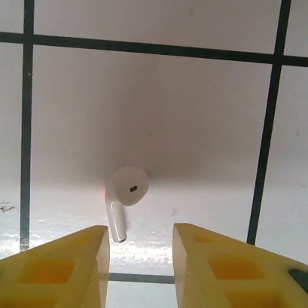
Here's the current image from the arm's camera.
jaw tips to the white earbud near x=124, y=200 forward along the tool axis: 3.2 cm.
